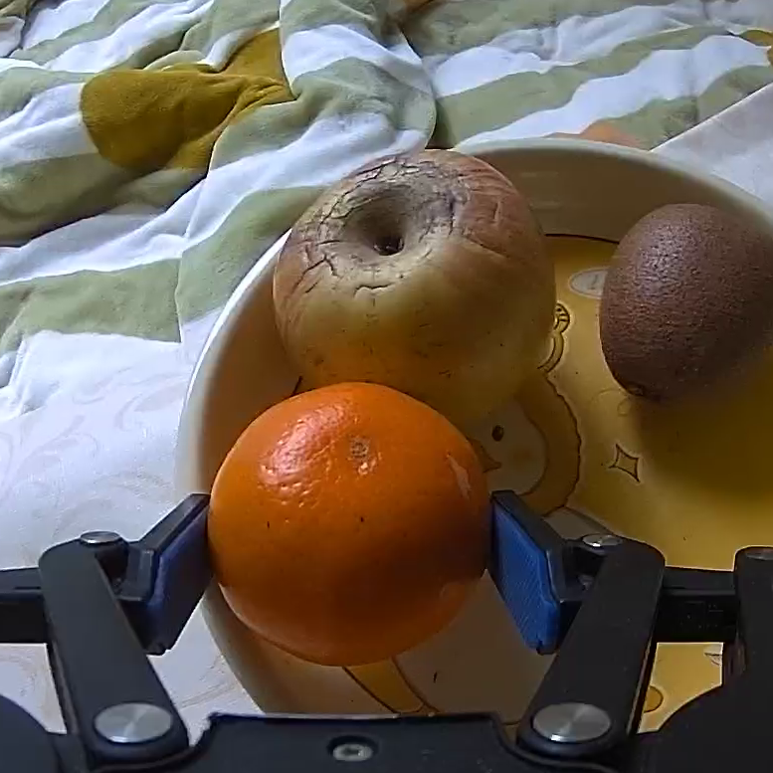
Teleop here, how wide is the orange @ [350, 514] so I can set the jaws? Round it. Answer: A gripper closing on the orange @ [350, 514] needs an opening of about 2 inches.
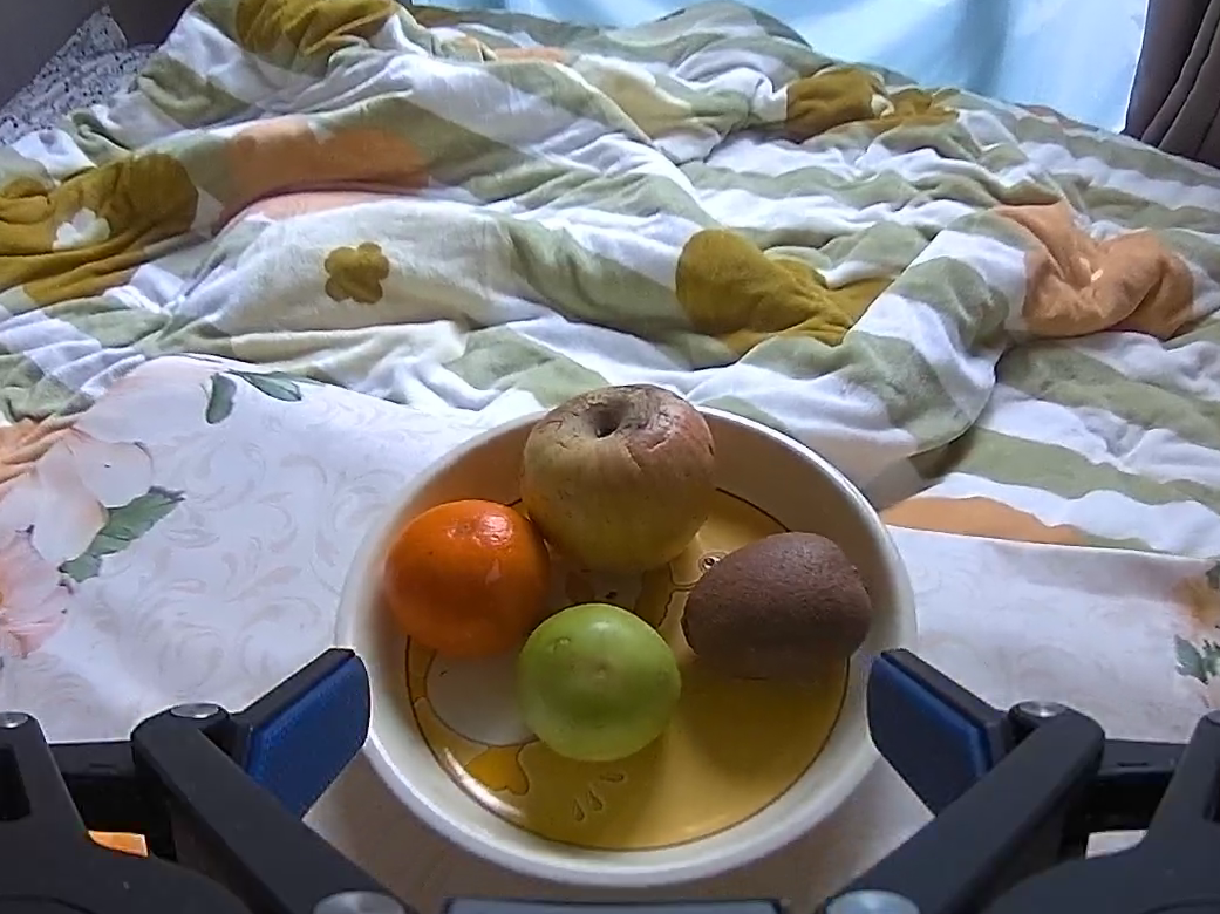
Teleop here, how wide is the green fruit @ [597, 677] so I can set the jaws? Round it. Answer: A gripper closing on the green fruit @ [597, 677] needs an opening of about 2 inches.
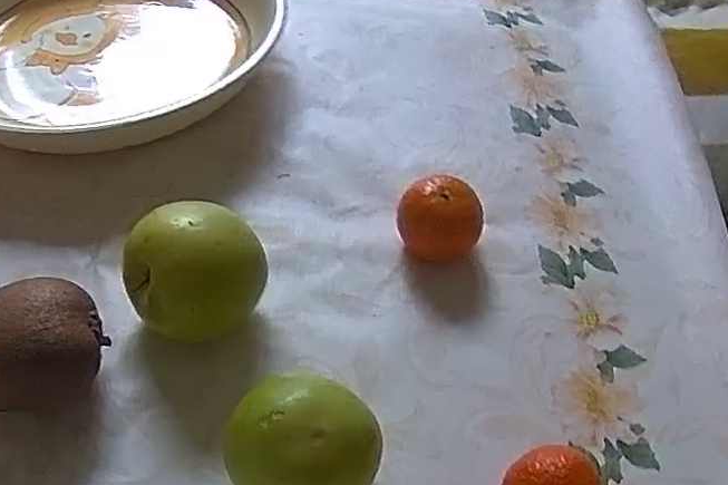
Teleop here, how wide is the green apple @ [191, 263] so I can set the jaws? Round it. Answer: A gripper closing on the green apple @ [191, 263] needs an opening of about 2 inches.
